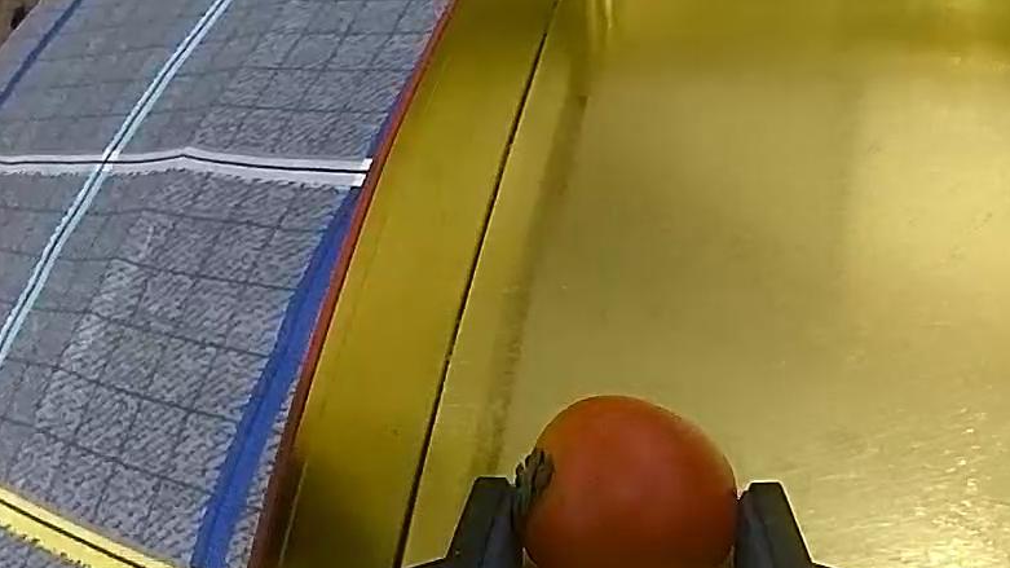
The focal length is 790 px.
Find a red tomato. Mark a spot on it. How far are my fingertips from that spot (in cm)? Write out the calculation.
Where the fingertips would meet: pixel (619, 500), depth: about 13.1 cm
Red tomato: pixel (622, 496), depth: about 10.8 cm
Ahead = object depth - fingertip depth = 10.8 - 13.1 = -2.3 cm
Right of the fingertips: about 0.0 cm
Down from the fingertips: about -0.7 cm
Straight-line distance = sqrt(ahead^2 + right^2 + down^2) = sqrt((-2.3)^2 + 0.0^2 + (-0.7)^2) = 2.4 cm
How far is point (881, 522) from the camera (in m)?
0.132
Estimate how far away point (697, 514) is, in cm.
11.1
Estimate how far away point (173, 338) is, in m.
0.171
